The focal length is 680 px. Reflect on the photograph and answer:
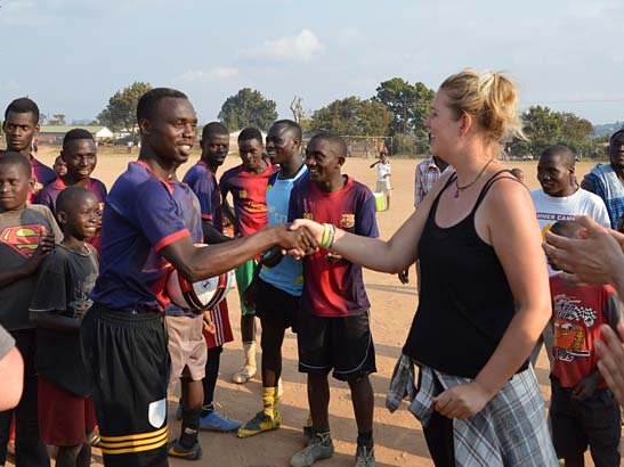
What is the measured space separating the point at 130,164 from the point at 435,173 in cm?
465

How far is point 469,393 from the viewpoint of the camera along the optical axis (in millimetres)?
2704

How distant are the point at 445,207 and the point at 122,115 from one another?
74856 mm

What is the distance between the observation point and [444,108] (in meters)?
2.91

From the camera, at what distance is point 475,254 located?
9.03ft

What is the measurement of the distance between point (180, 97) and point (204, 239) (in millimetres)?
2100

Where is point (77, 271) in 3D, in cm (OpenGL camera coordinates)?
(-138, -23, -392)

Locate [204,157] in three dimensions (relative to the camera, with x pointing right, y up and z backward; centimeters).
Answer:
(-110, 77, -687)

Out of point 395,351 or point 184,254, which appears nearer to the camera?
point 184,254

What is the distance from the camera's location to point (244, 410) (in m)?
5.74

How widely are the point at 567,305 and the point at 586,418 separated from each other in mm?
646

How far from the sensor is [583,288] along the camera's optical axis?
411cm

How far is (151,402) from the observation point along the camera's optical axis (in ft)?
10.6

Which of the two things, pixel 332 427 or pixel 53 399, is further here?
pixel 332 427

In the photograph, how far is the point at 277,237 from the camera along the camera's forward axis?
3.48 metres

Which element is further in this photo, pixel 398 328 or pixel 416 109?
pixel 416 109

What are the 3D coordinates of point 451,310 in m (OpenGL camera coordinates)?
(0.57, -0.32, -2.85)

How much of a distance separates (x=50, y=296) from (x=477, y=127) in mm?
2445

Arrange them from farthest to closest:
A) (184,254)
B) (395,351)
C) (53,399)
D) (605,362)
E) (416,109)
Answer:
1. (416,109)
2. (395,351)
3. (53,399)
4. (184,254)
5. (605,362)

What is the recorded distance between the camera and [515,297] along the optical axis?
271cm

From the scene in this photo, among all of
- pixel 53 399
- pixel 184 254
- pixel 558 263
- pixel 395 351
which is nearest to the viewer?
pixel 558 263

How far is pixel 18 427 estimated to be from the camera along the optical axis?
3.97m

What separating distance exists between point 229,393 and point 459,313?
12.2 ft
